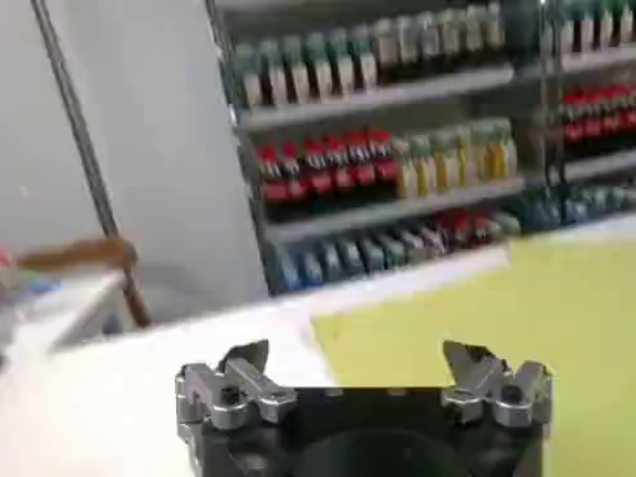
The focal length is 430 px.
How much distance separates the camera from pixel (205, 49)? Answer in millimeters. That's 1717 mm.
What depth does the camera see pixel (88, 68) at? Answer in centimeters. It's 170.3 cm away.
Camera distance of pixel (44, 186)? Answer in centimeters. Close to 179.1 cm.
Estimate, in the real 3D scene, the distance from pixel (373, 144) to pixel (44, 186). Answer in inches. It comes to 54.0 in.
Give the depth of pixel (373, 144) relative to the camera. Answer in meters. Its depth is about 1.379 m.
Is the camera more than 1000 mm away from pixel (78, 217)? Yes
